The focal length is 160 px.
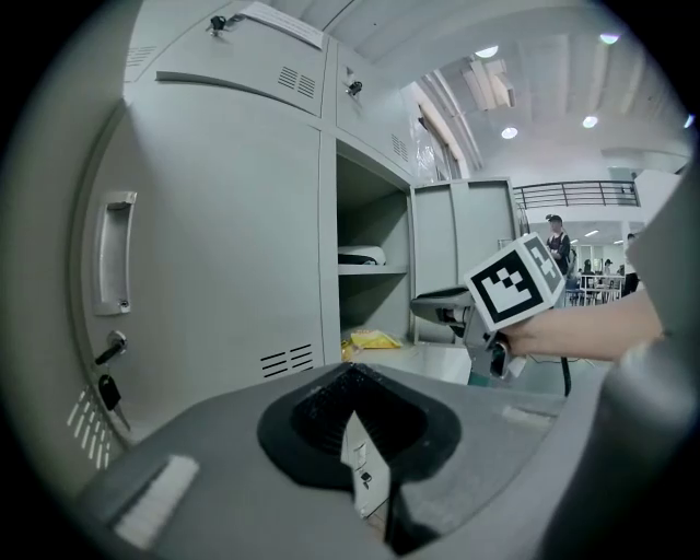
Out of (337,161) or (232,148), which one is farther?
(337,161)

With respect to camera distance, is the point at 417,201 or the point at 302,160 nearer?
the point at 302,160

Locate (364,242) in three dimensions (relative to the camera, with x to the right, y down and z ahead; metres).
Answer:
(0.046, -0.142, 0.587)

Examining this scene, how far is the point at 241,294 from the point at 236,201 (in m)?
0.096

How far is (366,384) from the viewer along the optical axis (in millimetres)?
90

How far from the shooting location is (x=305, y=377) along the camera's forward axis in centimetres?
8.2

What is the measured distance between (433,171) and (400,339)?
0.827 m

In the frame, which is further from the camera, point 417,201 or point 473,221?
point 417,201

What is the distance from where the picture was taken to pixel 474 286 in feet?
0.460

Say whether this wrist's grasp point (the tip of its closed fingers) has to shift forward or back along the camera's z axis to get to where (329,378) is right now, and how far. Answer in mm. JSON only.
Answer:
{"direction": "back", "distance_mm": 27}

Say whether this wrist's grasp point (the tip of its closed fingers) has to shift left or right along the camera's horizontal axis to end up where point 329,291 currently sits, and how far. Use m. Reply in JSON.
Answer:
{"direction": "left", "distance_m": 0.039}

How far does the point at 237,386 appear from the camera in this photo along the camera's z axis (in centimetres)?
13.8

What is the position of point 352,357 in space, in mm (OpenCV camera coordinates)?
(2, 172, 356)

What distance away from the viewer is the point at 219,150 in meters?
0.118

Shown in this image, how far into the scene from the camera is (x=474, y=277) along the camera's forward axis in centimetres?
14.0

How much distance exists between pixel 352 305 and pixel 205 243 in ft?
1.872

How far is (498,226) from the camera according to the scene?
11.94 inches

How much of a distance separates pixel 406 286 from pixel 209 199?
1.536 feet

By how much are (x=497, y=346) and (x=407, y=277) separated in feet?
1.101

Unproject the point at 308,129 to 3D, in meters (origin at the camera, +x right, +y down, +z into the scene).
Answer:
(-0.063, -0.225, 0.189)

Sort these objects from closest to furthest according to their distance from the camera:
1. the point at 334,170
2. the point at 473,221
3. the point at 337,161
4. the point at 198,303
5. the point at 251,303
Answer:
the point at 198,303 < the point at 251,303 < the point at 334,170 < the point at 337,161 < the point at 473,221

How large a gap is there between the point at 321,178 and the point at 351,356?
0.348 meters

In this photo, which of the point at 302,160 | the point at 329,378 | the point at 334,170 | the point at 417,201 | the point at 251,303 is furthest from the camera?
the point at 417,201

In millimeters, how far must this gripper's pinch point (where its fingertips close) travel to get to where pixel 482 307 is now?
123

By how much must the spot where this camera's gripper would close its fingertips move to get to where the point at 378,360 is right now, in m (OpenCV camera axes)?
(0.053, 0.124, 0.237)

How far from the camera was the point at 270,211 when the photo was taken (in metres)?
0.166

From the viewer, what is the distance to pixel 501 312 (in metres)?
0.119
